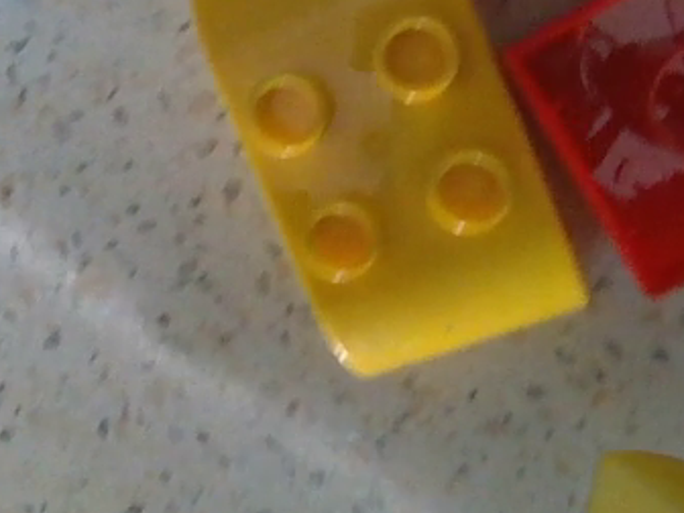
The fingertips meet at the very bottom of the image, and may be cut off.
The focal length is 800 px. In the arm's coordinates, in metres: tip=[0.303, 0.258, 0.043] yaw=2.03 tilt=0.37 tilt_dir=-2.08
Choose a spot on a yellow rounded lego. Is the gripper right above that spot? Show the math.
Yellow rounded lego: pixel (385, 119)
Spot straight below the gripper: (319, 391)
Gap right in the image: about 0.012 m
Gap up in the image: about 0.042 m
Image right, in the arm's axes = (cos(yaw), sin(yaw)) = (cos(2.03), sin(2.03)) = (-0.443, 0.896)
Image up, in the arm's axes = (-sin(yaw), cos(yaw)) = (-0.896, -0.443)
Move = gap right * image right + gap up * image up = 0.012 * (-0.443, 0.896) + 0.042 * (-0.896, -0.443) = (-0.043, -0.008) m
New position = tip + move = (0.303, 0.258) + (-0.043, -0.008) = (0.260, 0.250) m
Length of the move = sqrt((-0.043)^2 + (-0.008)^2) = 0.044 m
Lined up (within 0.02 m)? 0.044 >= 0.02, so no
